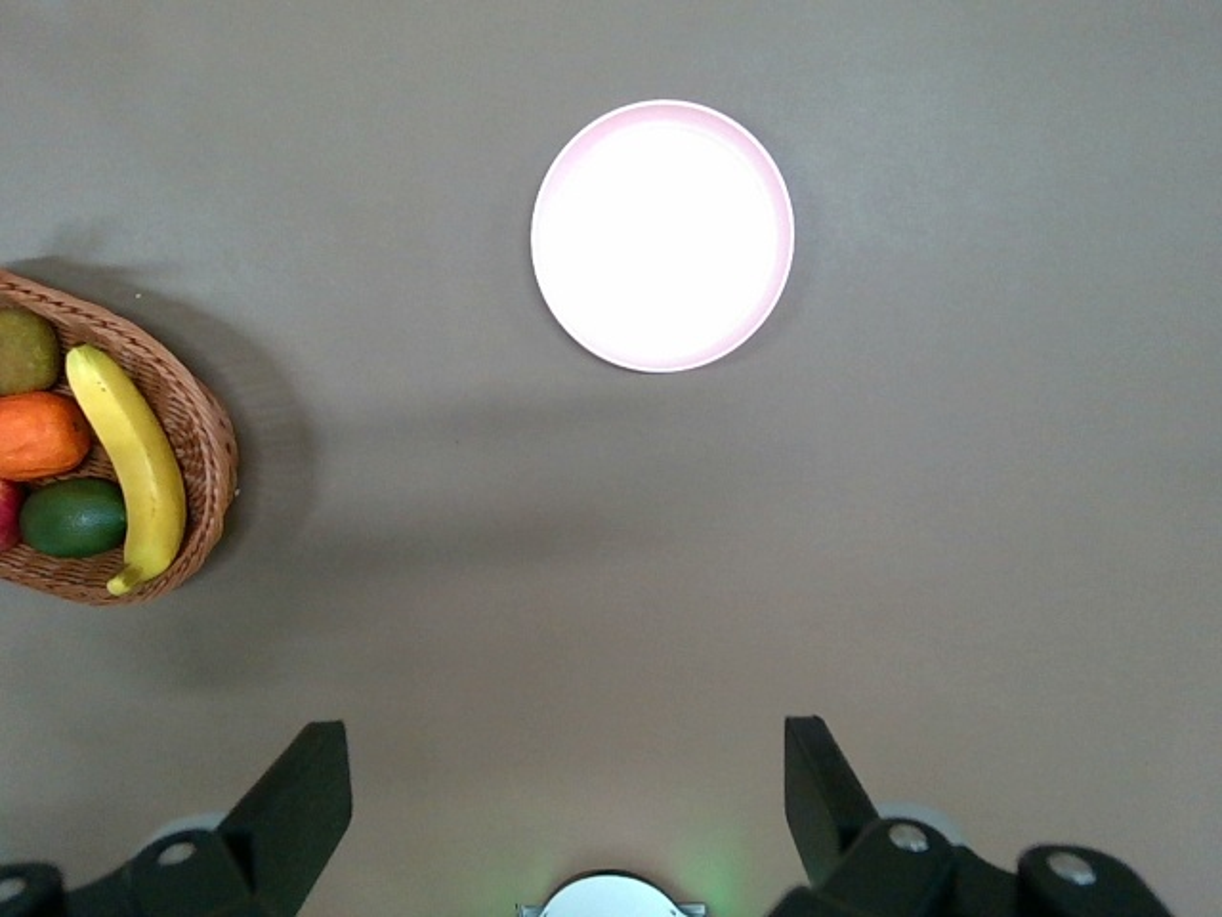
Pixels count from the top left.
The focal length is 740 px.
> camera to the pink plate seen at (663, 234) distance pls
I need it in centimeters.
About 56.6 centimeters.
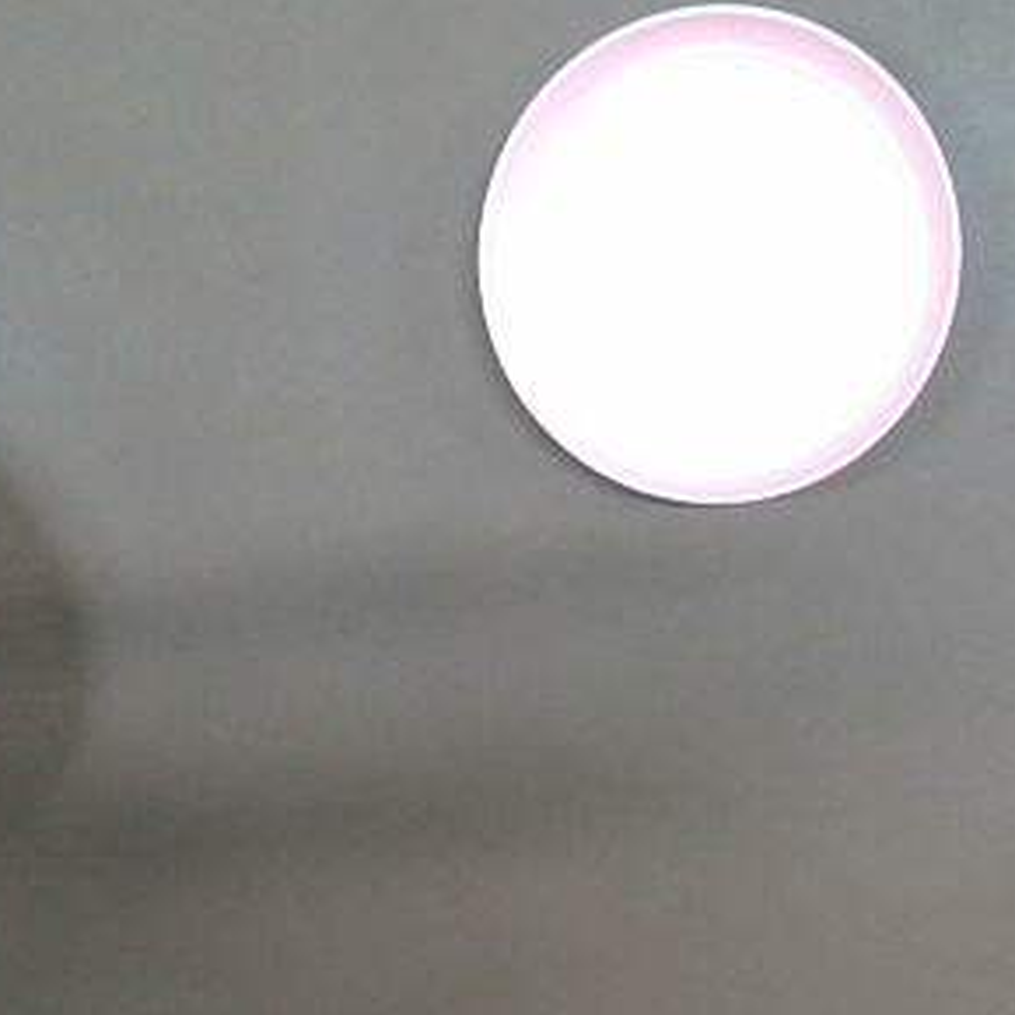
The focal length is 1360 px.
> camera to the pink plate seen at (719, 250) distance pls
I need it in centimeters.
About 56.5 centimeters.
